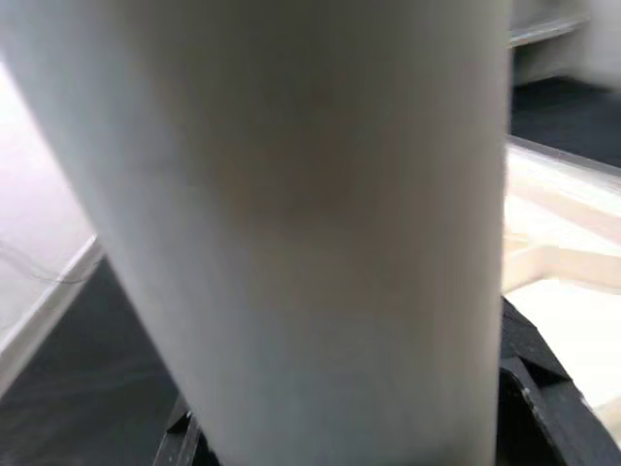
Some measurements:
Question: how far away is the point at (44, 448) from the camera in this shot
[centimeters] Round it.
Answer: 26

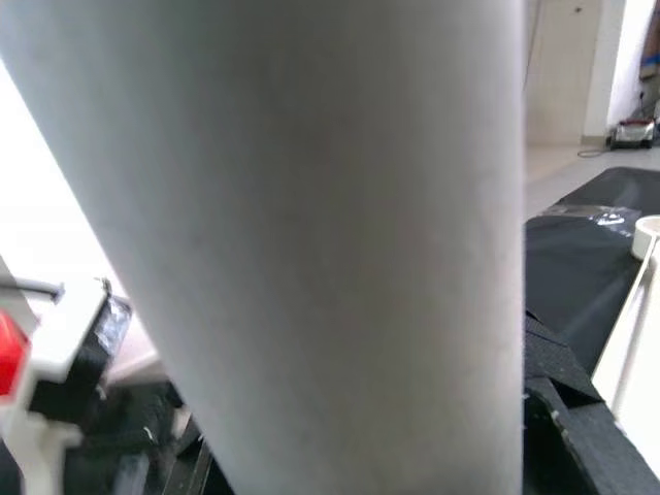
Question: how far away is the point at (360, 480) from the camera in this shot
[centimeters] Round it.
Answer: 6

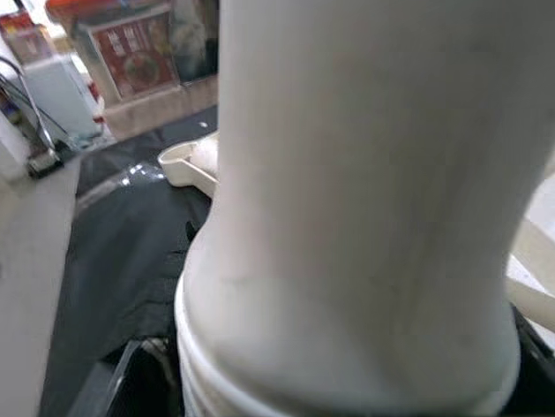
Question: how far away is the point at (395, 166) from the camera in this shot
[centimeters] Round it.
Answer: 5

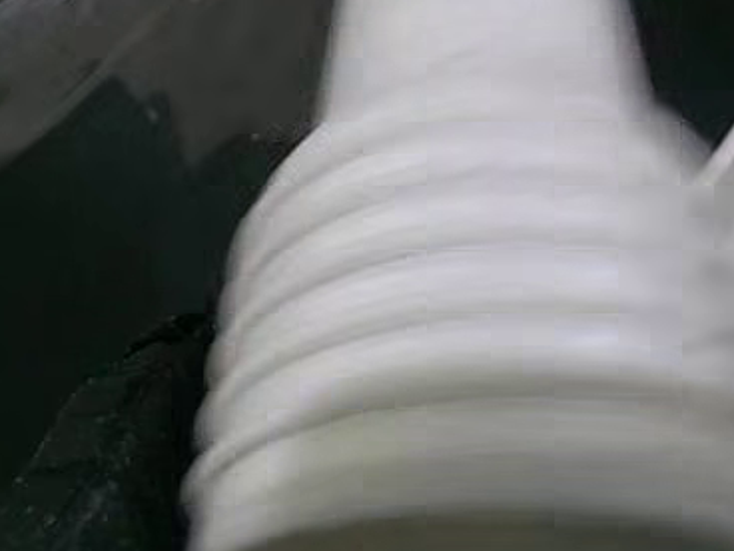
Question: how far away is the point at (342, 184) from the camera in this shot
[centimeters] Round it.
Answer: 8

